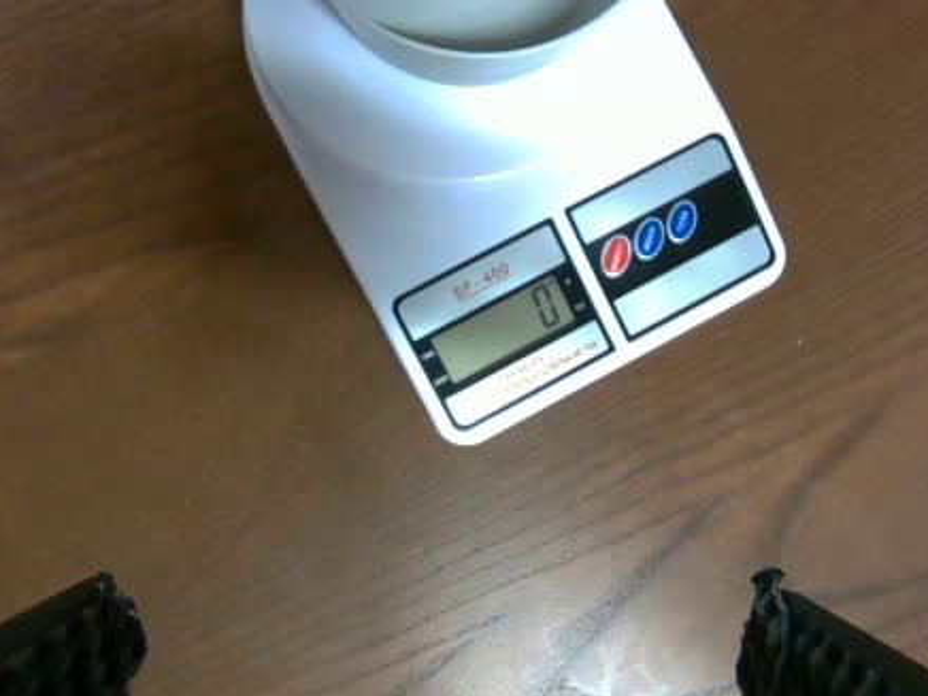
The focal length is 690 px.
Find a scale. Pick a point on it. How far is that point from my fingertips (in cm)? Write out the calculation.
Where the fingertips would meet: pixel (441, 629), depth ≈ 9.5 cm
Scale: pixel (537, 194), depth ≈ 25.5 cm
Ahead = object depth − fingertip depth = 25.5 − 9.5 = 16.0 cm
Right of the fingertips ≈ 3.4 cm
Down from the fingertips ≈ -10.4 cm
Distance = √(ahead² + right² + down²) = √(16.0² + 3.4² + (-10.4)²) = 19.4 cm
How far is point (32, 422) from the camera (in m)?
0.265
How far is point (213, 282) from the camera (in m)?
0.270
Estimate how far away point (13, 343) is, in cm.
26.6
